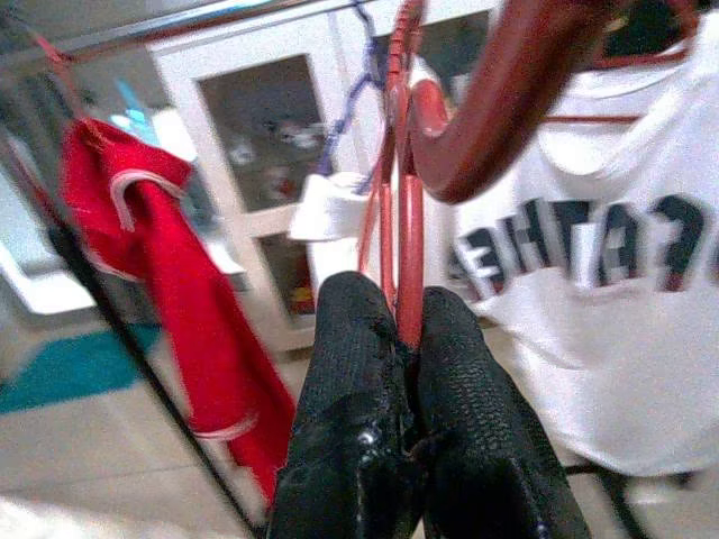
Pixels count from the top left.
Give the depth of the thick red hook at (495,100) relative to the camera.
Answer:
Maybe 5.5 cm.
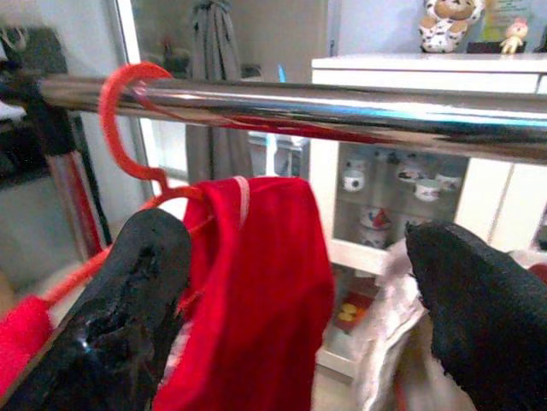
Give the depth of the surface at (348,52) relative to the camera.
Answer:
Maybe 101.9 cm.
